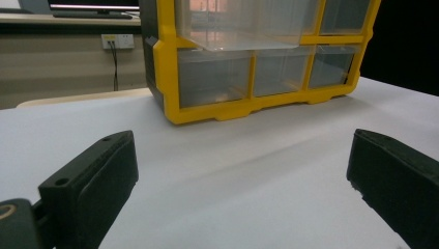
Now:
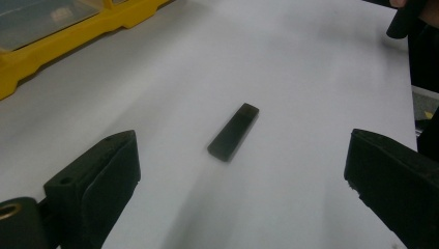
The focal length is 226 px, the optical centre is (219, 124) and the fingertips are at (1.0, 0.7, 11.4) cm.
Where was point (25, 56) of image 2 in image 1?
[259, 101]
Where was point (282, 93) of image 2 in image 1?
out of view
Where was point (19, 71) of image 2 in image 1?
[254, 106]
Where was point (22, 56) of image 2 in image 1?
[258, 100]
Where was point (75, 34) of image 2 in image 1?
[283, 98]
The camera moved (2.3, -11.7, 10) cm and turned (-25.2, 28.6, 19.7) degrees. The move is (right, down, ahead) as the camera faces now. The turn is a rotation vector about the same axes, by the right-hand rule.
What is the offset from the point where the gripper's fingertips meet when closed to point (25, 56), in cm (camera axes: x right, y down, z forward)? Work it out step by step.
In image 1: (259, 101)
Lens distortion: small
With the camera's turn undone = (259, 101) rotated by (25.2, -28.6, -19.7) degrees = (107, -10)
Disparity in x = 107 - 25 = 82 px
Pixels from centre = 107 - 219 = -112 px
Depth = (focal length * move right - pixels from centre * move ahead) / disparity = (226 * 2.3 - (-112) * 10) / 82 = (519.8 - (-1120)) / 82 = 1639.8 / 82 = 20.0 cm
Right of the camera: about -17.4 cm
Down from the camera: about -6.1 cm
Offset = (right, down, depth) - fingertips = (-17.4, -6.1, 20.0) - (1.0, 0.7, 11.4) = (-18.4, -6.8, 8.6) cm
Between the fingers? no
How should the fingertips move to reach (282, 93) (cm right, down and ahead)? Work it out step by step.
In image 1: out of view, so can't triangulate
Estimated depth: about 23.4 cm
Right of the camera = (x - centre x) * depth / focal length = (282 - 219) * 23.4 / 226 = 6.5 cm
Down from the camera = (y - centre y) * depth / focal length = (93 - 124) * 23.4 / 226 = -3.2 cm
Offset = (right, down, depth) - fingertips = (6.5, -3.2, 23.4) - (1.0, 0.7, 11.4) = (5.5, -3.9, 12.0) cm
Between the fingers? no
